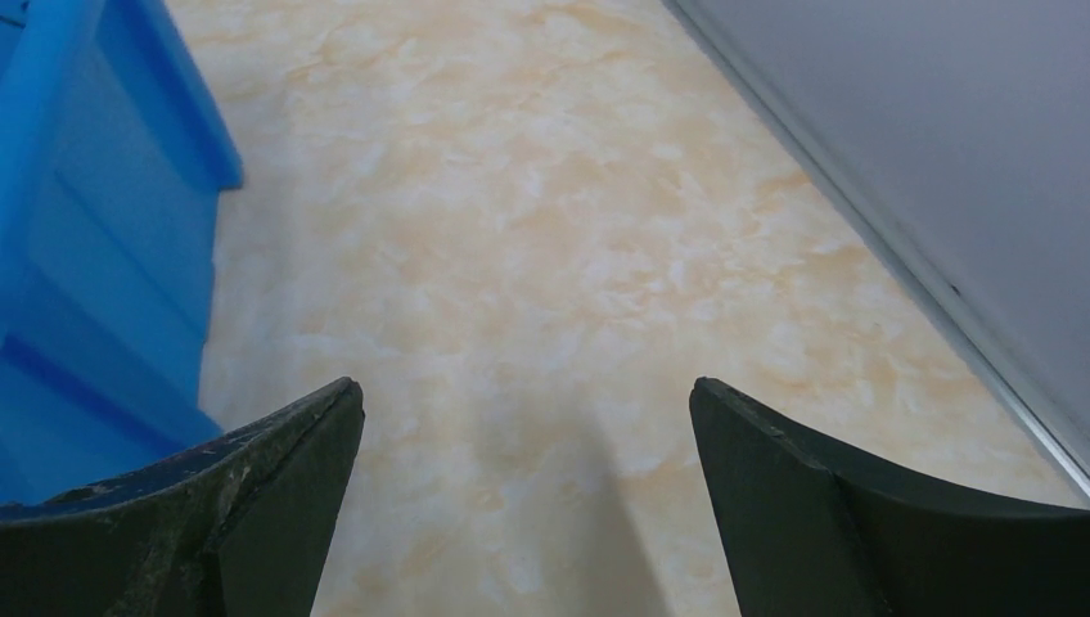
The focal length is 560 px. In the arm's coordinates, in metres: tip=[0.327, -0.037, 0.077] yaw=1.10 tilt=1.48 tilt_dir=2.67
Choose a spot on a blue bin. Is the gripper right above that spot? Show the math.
Blue bin: pixel (118, 157)
Where the gripper would land: (525, 469)
Gap right in the image ~ -0.129 m
Gap up in the image ~ 0.069 m
Image right, in the arm's axes = (cos(yaw), sin(yaw)) = (cos(1.10), sin(1.10)) = (0.454, 0.891)
Image up, in the arm's axes = (-sin(yaw), cos(yaw)) = (-0.891, 0.454)
Move = gap right * image right + gap up * image up = -0.129 * (0.454, 0.891) + 0.069 * (-0.891, 0.454) = (-0.120, -0.084) m
Target = tip + move = (0.327, -0.037) + (-0.120, -0.084) = (0.207, -0.121) m
Distance to move = sqrt((-0.120)**2 + (-0.084)**2) = 0.146 m
Lined up (within 0.02 m)? 0.146 >= 0.02, so no
